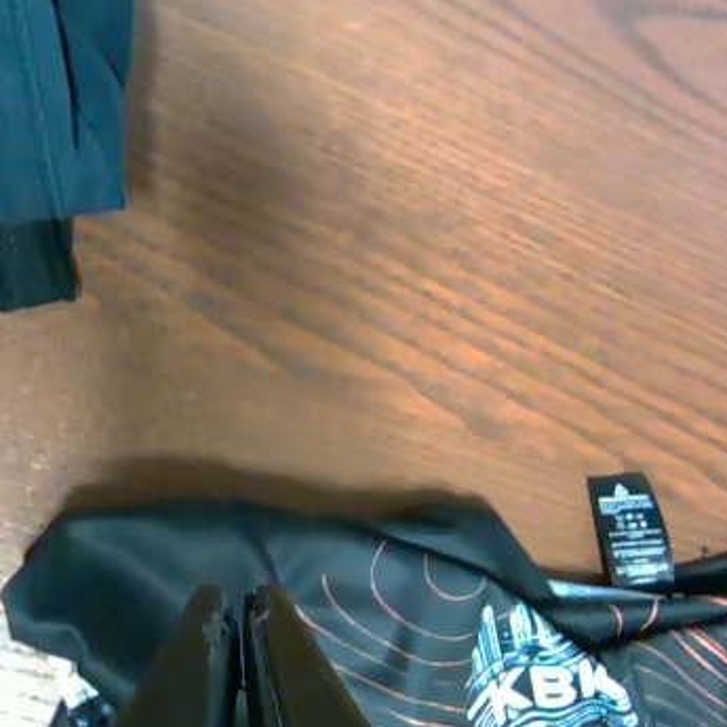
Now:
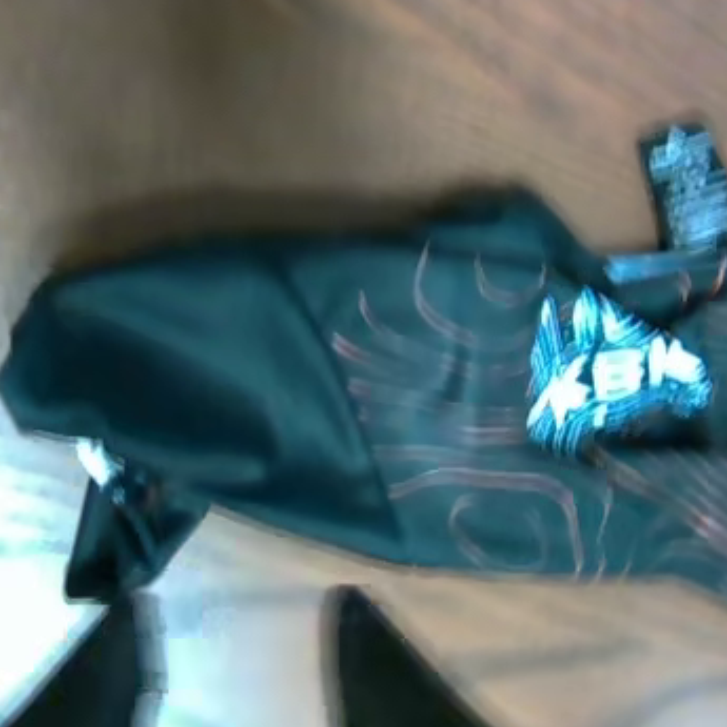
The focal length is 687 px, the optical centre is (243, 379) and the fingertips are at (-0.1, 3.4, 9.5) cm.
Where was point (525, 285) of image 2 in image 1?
[468, 590]
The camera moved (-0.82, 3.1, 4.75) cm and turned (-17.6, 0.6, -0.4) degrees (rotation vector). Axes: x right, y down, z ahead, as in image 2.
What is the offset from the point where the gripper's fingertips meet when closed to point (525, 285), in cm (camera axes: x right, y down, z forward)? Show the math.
Match in image 1: (468, 590)
Lens distortion: small
With the camera's turn undone = (468, 590) rotated by (17.6, -0.6, 0.4) degrees = (450, 374)
Parallax in y = 374 - 285 = 89 px
Pixels from centre = 374 - 379 = -5 px
Depth = (focal length * move down - pixels from centre * move ahead) / parallax = (687 * 3.1 - (-5) * 4.75) / 89 = (2129.7 - (-23.75)) / 89 = 2153.45 / 89 = 24.2 cm
Right of the camera = (x - centre x) * depth / focal length = (525 - 243) * 24.2 / 687 = 9.9 cm
Down from the camera = (y - centre y) * depth / focal length = (285 - 379) * 24.2 / 687 = -3.3 cm
Offset = (right, down, depth) - fingertips = (9.9, -3.3, 24.2) - (-0.1, 3.4, 9.5) = (10.0, -6.7, 14.7) cm
Between the fingers? no
